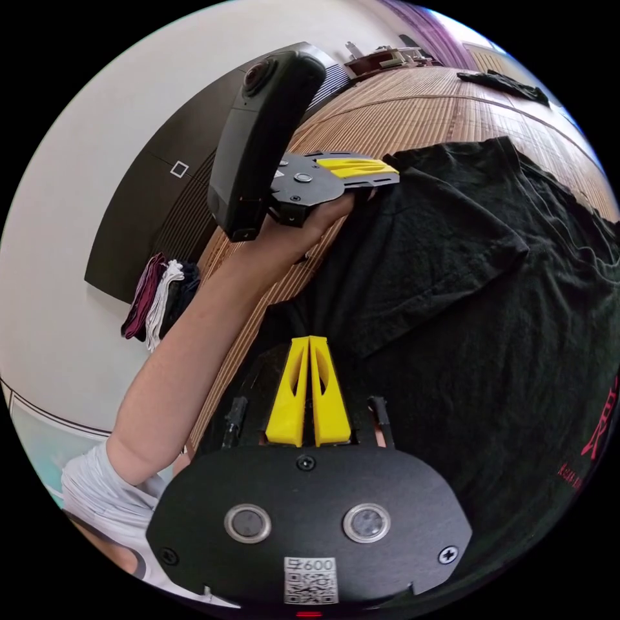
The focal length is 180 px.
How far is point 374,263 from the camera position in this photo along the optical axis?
0.830 feet

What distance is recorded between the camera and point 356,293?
10.19 inches

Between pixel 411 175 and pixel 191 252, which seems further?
pixel 191 252

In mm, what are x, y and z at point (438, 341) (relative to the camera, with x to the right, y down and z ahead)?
(151, 26, 175)

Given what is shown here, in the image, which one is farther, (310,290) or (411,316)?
(310,290)

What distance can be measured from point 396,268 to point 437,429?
209 millimetres

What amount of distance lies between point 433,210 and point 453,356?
21.4 cm

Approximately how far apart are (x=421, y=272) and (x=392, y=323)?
7.9 centimetres

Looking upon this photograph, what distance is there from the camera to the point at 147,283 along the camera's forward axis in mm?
714

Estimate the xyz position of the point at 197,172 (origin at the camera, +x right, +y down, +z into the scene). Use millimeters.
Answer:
(-824, -1116, 968)

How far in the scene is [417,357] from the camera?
7.33 inches

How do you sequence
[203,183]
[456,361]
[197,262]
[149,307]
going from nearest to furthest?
[456,361], [149,307], [203,183], [197,262]

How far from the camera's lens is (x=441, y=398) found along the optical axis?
0.156 meters

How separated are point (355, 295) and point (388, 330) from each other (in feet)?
0.239

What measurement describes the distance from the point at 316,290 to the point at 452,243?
22.2cm

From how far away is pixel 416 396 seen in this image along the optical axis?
0.575 ft

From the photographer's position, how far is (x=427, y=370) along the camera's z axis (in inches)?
6.88

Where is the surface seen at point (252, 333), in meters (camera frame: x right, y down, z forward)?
(-0.126, 0.033, 0.419)

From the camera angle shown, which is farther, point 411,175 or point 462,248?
point 411,175

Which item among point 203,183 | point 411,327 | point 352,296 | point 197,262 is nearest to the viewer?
point 411,327

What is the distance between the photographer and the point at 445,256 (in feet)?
0.610

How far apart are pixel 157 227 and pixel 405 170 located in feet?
5.240

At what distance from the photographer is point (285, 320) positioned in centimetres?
32.9
